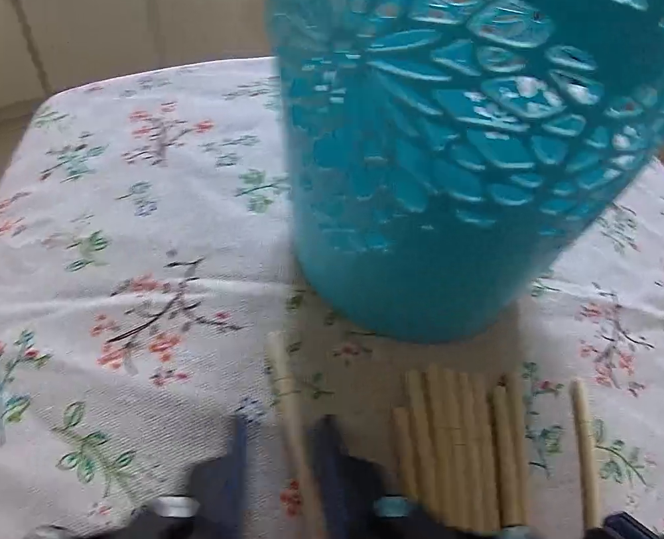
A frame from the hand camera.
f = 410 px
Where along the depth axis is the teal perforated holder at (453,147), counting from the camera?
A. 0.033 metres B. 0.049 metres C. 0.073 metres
C
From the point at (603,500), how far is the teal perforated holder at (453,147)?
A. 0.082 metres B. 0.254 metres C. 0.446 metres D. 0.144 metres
D
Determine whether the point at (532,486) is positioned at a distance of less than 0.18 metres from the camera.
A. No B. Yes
B
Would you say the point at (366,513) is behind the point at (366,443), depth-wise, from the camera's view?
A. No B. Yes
A
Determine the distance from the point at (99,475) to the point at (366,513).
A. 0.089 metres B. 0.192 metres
A
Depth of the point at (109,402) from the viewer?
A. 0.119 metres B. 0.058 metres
A
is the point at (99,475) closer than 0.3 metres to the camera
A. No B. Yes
B
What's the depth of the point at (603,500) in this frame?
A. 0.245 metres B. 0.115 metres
B
